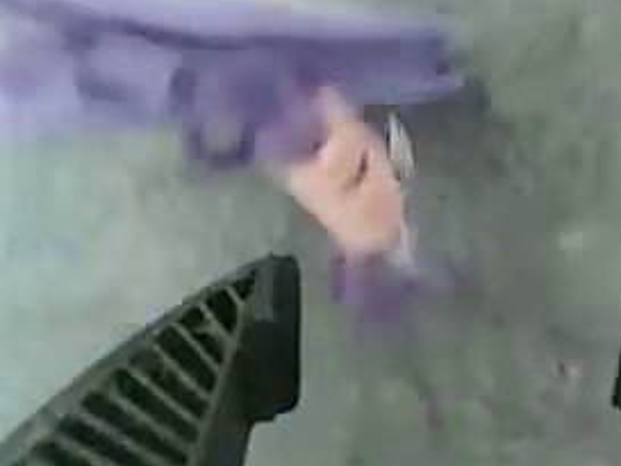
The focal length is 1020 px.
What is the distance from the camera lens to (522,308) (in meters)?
0.292

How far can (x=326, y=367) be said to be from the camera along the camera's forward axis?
30.7 centimetres

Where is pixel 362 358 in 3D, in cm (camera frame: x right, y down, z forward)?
(1.5, 3.6, 30.4)

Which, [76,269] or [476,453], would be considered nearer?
[476,453]

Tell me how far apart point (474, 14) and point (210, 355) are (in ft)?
0.749

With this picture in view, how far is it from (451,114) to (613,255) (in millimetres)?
66

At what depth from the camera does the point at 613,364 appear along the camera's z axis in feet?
0.921

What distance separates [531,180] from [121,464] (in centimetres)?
22.3

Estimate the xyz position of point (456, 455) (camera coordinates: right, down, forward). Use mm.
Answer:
(40, 61, 289)

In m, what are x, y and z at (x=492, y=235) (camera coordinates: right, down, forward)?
(0.054, 0.001, 0.300)

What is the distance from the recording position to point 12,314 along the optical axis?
34.3 cm

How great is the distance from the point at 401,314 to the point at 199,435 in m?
0.205

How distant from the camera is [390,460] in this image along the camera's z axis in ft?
0.966

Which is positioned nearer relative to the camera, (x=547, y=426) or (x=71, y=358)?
(x=547, y=426)

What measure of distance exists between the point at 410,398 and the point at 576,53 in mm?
115

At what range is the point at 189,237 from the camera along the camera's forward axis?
0.330 metres

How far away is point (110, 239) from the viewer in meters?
0.339

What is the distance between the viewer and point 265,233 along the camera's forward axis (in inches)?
12.72

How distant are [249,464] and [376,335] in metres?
0.052

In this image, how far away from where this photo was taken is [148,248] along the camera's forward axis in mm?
334
